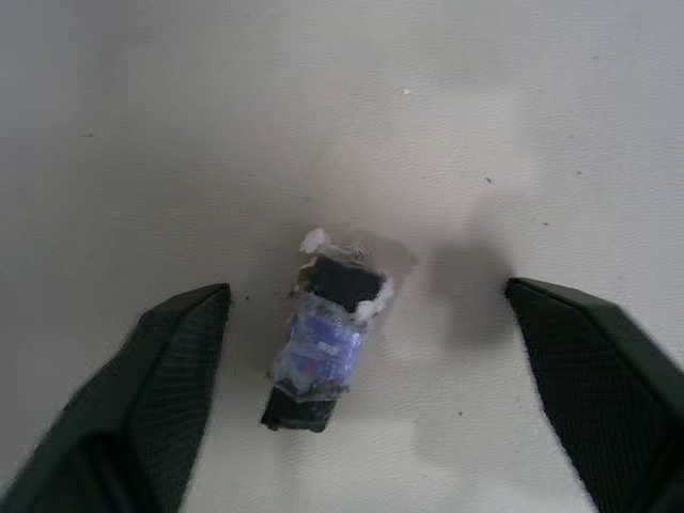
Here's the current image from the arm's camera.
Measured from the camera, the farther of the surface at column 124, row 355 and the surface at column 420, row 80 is the surface at column 420, row 80.
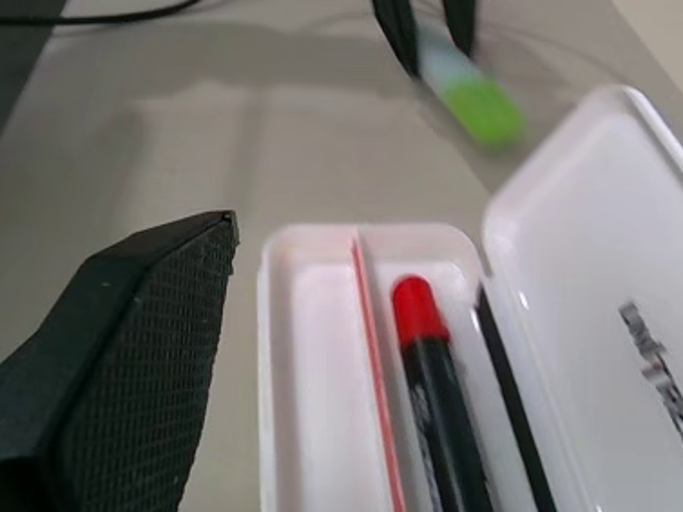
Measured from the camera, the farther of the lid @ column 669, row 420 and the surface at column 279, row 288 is the surface at column 279, row 288.
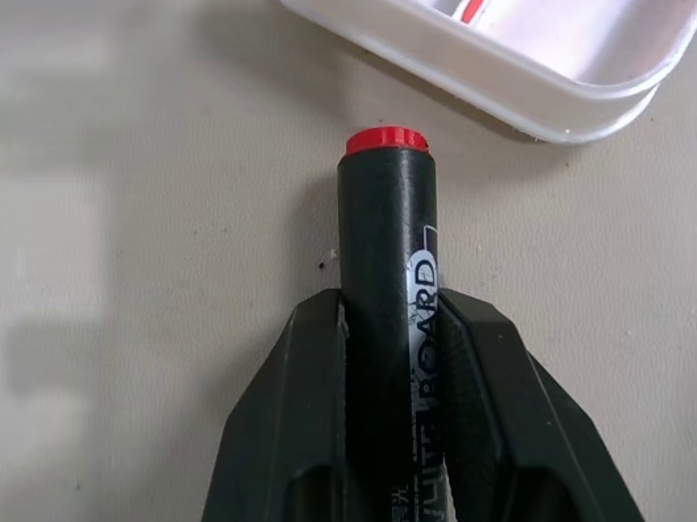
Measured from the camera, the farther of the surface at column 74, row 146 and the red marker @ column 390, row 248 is the surface at column 74, row 146.
